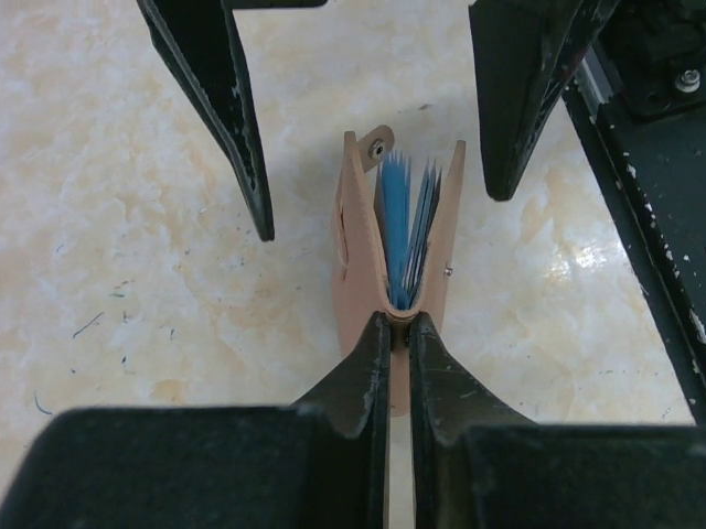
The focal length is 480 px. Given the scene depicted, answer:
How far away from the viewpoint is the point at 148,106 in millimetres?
377

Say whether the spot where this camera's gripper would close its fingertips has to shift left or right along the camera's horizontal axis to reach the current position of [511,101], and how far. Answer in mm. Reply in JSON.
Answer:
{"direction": "right", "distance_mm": 41}

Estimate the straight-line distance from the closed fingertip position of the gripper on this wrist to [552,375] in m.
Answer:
0.132

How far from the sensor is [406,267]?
5.56 inches

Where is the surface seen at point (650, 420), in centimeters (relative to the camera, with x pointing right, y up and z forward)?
(14.7, -7.7, 22.0)

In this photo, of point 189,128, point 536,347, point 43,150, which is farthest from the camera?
point 43,150

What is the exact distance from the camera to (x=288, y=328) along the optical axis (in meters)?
0.286

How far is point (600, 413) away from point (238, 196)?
0.254m

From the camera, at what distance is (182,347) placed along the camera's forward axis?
0.988 ft

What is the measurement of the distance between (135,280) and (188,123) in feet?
0.394

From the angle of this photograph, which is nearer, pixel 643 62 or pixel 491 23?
pixel 491 23

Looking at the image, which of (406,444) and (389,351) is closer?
(406,444)

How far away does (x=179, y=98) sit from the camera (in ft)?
1.217

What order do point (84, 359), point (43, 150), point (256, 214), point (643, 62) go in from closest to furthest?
point (256, 214) < point (643, 62) < point (84, 359) < point (43, 150)

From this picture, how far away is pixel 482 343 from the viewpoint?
254 millimetres

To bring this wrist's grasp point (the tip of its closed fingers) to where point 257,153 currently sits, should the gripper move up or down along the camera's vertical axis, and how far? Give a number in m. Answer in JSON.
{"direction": "up", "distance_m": 0.052}

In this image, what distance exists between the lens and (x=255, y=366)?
28.4cm

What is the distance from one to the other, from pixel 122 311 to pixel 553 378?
0.266 metres

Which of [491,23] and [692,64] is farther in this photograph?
[692,64]

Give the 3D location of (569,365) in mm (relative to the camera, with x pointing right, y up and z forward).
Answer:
(113, -53, 238)

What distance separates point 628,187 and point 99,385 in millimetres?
339

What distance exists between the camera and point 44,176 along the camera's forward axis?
380 mm

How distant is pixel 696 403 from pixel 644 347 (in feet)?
0.114

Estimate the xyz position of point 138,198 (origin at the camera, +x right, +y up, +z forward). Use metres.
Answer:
(-0.149, 0.046, 0.349)

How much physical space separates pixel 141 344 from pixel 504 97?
0.845 ft

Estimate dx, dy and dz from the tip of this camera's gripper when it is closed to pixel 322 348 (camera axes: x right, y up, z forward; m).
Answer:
(-0.032, -0.029, 0.128)

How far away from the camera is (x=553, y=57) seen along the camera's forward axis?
143mm
